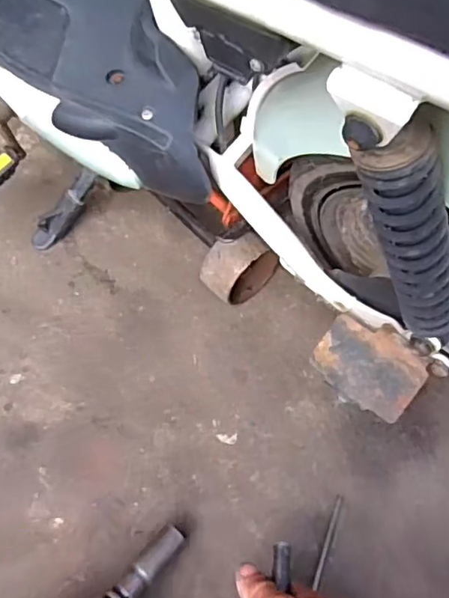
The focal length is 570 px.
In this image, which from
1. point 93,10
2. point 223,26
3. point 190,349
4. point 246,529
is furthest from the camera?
point 190,349

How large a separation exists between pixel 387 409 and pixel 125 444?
283 mm

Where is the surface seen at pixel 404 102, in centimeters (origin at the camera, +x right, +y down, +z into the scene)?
(7.5, -8.1, 23.2)

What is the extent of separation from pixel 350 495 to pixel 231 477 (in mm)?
124

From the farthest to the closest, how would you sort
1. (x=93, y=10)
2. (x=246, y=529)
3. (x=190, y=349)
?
(x=190, y=349), (x=246, y=529), (x=93, y=10)

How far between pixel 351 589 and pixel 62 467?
0.309 m

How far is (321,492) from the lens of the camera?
60.0 centimetres

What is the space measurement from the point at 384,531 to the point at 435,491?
7.4cm

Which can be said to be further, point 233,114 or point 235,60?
point 233,114

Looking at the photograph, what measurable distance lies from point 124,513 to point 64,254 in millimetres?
335

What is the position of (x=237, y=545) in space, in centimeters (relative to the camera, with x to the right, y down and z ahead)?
(1.3, 23.7, 56.4)

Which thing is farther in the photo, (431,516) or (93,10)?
(431,516)

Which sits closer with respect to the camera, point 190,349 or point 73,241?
point 190,349

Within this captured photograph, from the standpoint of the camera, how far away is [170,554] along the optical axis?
1.731 ft

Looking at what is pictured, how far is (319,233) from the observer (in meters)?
0.584

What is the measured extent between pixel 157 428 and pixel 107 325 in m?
0.147

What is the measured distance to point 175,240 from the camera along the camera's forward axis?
30.00 inches

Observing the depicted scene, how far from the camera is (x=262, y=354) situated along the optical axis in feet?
2.219

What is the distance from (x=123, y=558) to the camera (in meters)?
0.561

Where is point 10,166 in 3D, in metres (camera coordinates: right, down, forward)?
(-0.241, -0.150, 0.645)

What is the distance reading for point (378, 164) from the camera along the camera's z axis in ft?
0.876

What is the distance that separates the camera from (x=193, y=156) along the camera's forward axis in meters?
0.482

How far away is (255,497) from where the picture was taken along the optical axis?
0.591 metres
